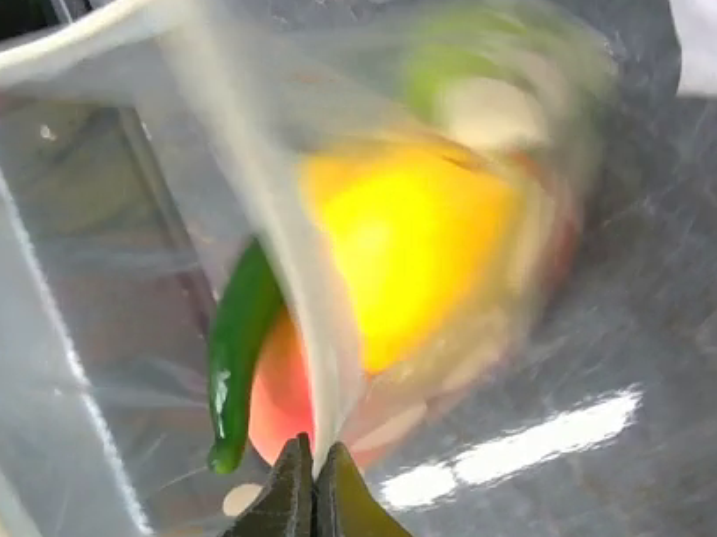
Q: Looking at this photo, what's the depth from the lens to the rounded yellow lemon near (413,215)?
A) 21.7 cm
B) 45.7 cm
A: A) 21.7 cm
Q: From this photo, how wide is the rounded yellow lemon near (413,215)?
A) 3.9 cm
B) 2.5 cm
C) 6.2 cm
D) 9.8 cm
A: C) 6.2 cm
